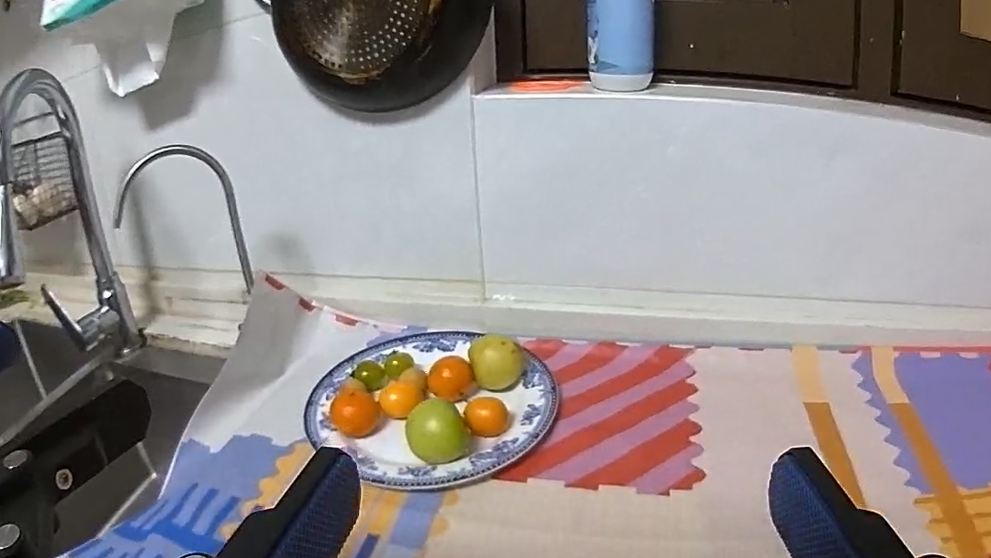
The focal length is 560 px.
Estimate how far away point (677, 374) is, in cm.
51.0
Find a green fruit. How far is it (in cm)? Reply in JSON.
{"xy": [437, 435], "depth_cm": 38.4}
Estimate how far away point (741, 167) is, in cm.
47.4
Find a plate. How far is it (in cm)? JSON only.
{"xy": [382, 455], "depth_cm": 40.7}
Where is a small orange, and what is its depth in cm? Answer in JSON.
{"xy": [453, 377], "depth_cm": 45.9}
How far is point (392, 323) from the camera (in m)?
0.578
